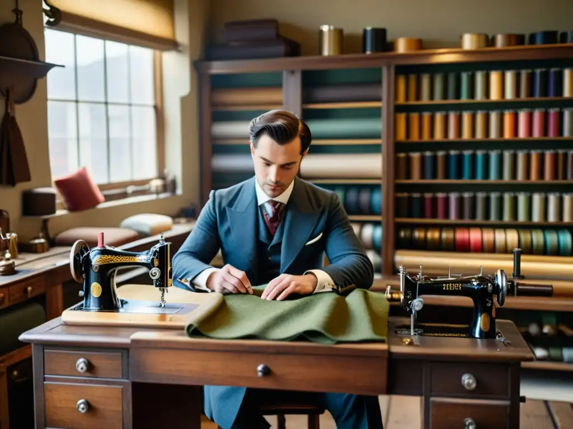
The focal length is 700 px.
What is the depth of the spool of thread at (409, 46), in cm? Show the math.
Opposite edges: (394, 45), (422, 45)
Physical size ~ 21.1 cm
Size in pixels = 422 - 394 = 28 px
Depth = focal length * physical size / size in pixels = 700 * 21.1 / 28 = 527.5 cm
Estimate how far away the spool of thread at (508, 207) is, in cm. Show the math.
Opposite edges: (509, 192), (509, 221)
Physical size ~ 22.3 cm
Size in pixels = 221 - 192 = 29 px
Depth = focal length * physical size / size in pixels = 700 * 22.3 / 29 = 538.3 cm
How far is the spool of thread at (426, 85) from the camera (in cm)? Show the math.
Opposite edges: (425, 73), (425, 101)
Physical size ~ 21.4 cm
Size in pixels = 101 - 73 = 28 px
Depth = focal length * physical size / size in pixels = 700 * 21.4 / 28 = 535.0 cm
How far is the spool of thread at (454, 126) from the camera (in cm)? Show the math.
Opposite edges: (454, 111), (453, 139)
Physical size ~ 21.5 cm
Size in pixels = sqrt((454 - 453)**2 + (139 - 111)**2) = 28 px
Depth = focal length * physical size / size in pixels = 700 * 21.5 / 28 = 537.5 cm
